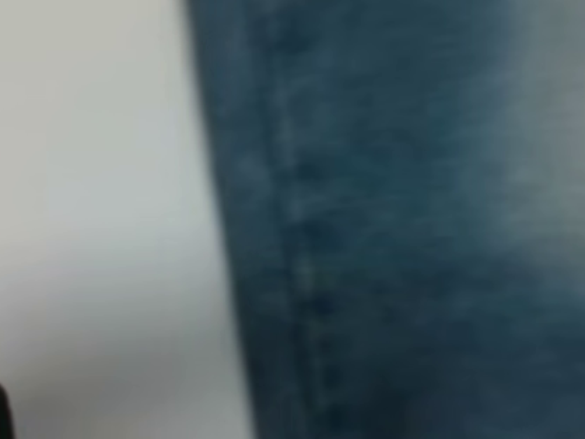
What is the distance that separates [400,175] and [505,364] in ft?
0.214

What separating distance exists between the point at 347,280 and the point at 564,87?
0.227 feet

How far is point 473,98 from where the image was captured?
0.646 feet

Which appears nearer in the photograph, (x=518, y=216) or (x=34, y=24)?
(x=34, y=24)

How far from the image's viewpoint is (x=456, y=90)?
19.5cm

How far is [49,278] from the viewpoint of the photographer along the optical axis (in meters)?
0.197

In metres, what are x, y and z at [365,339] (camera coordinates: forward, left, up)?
(0.218, -0.019, -0.031)

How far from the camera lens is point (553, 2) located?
0.191 m

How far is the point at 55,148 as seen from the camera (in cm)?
18.5

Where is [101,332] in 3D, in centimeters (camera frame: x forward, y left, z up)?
(20.5, 4.5, -2.7)

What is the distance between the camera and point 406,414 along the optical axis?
0.230 metres

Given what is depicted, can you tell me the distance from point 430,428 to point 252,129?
0.330ft

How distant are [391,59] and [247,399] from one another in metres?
0.094

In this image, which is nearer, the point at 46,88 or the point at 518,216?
the point at 46,88

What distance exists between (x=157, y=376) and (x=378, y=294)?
0.059 metres

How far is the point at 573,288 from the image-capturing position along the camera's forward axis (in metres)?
0.224

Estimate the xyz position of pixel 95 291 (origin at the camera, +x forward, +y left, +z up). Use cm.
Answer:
(20.0, 4.6, -1.7)

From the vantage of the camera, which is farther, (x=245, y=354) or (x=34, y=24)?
(x=245, y=354)

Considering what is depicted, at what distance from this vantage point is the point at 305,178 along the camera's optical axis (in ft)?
0.647

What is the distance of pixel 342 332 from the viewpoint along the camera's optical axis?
216 mm

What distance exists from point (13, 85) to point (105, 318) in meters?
0.058
